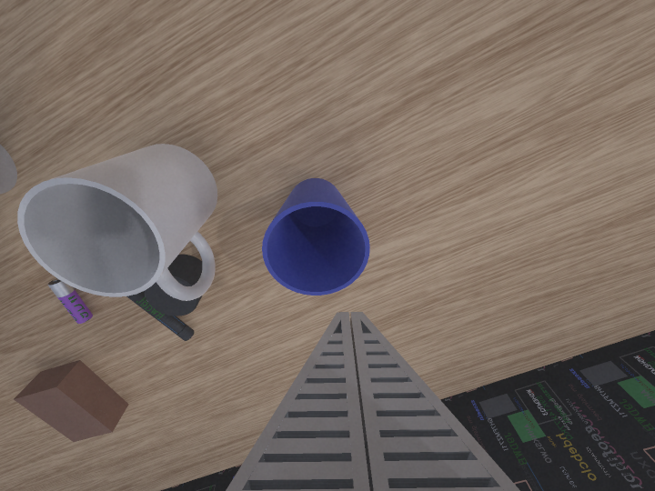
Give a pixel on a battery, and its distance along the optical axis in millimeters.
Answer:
(71, 301), 285 millimeters

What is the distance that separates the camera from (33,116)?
21.8cm

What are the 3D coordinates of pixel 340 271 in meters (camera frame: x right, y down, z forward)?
(0.009, 0.019, 0.207)

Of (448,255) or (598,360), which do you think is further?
(598,360)

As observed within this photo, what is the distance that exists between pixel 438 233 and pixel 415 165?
73 mm

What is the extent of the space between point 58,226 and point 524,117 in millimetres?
341

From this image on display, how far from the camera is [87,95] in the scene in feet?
0.70

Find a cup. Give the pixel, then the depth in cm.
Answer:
(316, 241), 24.7 cm

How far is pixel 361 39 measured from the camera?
0.670ft

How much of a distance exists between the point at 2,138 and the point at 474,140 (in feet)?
1.24

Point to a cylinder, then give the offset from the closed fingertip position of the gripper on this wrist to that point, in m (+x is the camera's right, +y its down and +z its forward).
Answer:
[184, 275], offset (-0.135, -0.003, 0.145)

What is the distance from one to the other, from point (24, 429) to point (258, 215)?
47.4cm

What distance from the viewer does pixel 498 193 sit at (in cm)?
26.4

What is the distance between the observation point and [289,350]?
1.141 feet

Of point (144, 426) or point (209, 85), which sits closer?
point (209, 85)

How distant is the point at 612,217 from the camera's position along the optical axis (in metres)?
0.28

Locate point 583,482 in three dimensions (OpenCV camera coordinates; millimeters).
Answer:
(358, 331, 402)

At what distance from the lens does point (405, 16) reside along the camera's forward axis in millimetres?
199

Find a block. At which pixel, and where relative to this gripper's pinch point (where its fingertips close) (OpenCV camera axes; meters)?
(73,401), offset (-0.292, 0.145, 0.212)

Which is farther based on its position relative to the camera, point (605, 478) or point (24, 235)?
point (605, 478)

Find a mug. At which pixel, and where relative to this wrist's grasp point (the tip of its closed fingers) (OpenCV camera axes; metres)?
[113,232], offset (-0.167, -0.039, 0.104)

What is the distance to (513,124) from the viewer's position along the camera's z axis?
9.28 inches
